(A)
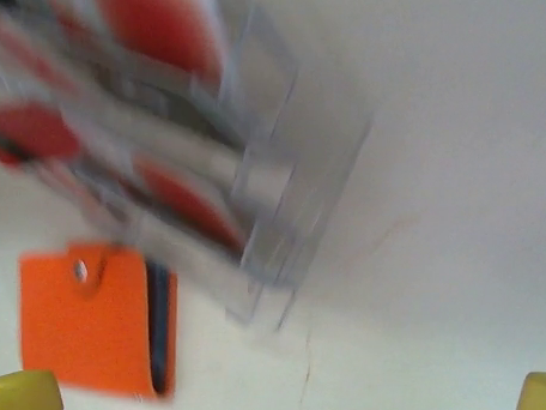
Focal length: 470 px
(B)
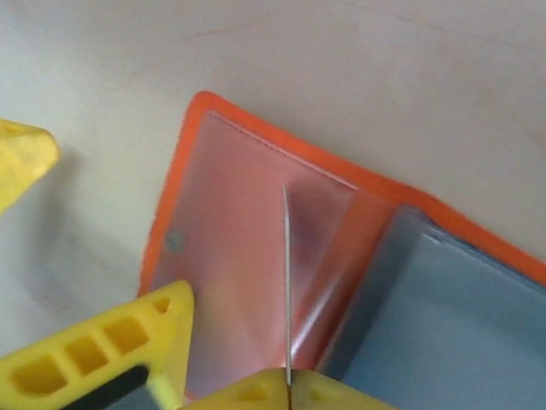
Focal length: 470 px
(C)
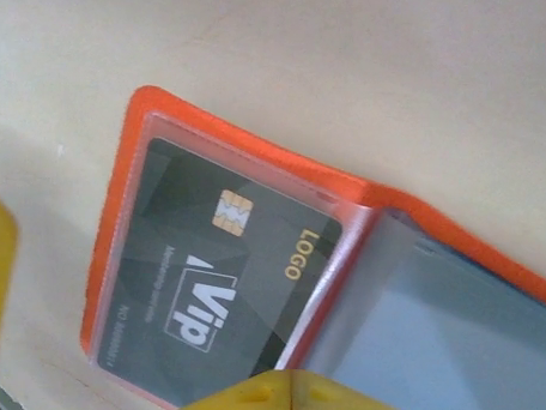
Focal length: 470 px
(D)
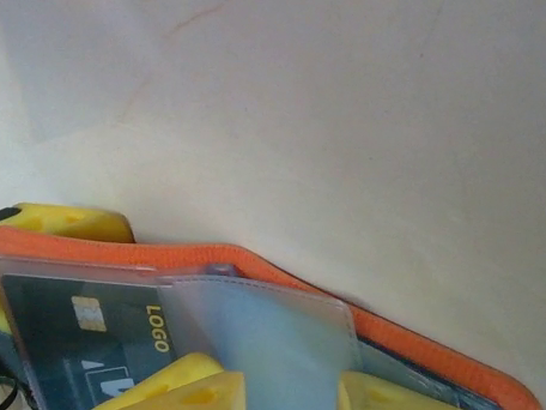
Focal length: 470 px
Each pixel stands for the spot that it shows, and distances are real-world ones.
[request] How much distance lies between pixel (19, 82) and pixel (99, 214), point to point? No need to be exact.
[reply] 68 millimeters.
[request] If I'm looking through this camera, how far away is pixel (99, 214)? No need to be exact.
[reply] 156 millimeters.
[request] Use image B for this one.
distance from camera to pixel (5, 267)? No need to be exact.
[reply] 261 millimeters.
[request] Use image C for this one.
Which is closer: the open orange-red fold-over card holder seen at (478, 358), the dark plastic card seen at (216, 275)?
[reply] The open orange-red fold-over card holder.
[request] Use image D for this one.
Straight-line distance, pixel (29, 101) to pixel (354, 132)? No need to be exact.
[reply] 151 millimeters.
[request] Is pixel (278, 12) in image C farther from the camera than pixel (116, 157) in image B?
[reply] No.
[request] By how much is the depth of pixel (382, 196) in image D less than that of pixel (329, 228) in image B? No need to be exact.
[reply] 60 millimeters.
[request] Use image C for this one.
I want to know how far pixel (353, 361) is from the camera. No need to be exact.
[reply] 127 millimeters.
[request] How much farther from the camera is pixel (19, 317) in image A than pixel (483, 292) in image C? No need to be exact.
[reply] 165 millimeters.
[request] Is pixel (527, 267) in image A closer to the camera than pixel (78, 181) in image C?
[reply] Yes.
